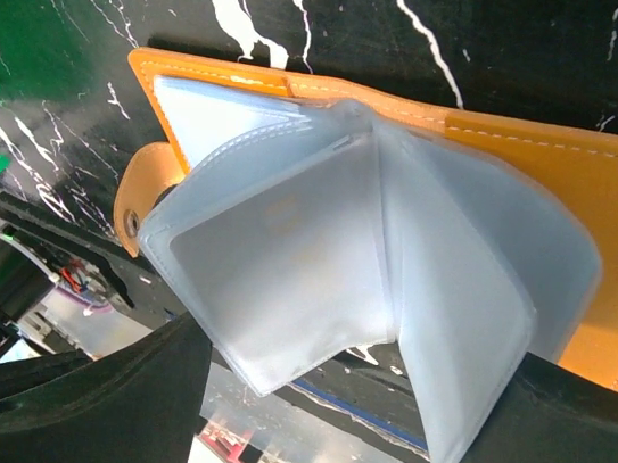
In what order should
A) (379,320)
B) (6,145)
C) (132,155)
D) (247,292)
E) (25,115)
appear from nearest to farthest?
1. (247,292)
2. (379,320)
3. (132,155)
4. (25,115)
5. (6,145)

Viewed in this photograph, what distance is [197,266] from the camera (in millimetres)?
113

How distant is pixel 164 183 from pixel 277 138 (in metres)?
0.106

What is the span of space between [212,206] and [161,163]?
3.94 inches

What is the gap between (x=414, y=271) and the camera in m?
0.123

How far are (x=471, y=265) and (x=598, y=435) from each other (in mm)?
44

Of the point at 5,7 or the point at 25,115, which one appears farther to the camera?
the point at 25,115

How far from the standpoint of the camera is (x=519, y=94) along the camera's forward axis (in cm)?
9.9

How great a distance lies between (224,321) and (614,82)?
10.0cm

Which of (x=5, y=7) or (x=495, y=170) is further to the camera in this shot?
(x=5, y=7)

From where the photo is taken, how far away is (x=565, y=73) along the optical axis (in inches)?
3.58

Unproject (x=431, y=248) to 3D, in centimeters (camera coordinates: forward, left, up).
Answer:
(11.2, -2.8, -0.4)

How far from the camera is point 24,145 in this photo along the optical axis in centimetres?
27.4

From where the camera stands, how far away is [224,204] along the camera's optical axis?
0.352ft

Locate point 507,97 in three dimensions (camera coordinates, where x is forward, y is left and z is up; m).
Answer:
(0.101, -0.041, 0.028)

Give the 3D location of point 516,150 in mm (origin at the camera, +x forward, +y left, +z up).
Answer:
(101, -43, 17)

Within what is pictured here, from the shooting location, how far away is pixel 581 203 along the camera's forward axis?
10.2cm

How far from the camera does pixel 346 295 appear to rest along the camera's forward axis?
14.0 centimetres

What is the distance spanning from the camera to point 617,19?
0.080 meters

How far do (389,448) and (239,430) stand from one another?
16.22 inches

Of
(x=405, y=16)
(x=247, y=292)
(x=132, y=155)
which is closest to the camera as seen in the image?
(x=405, y=16)

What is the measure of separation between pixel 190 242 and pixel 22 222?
0.375 meters
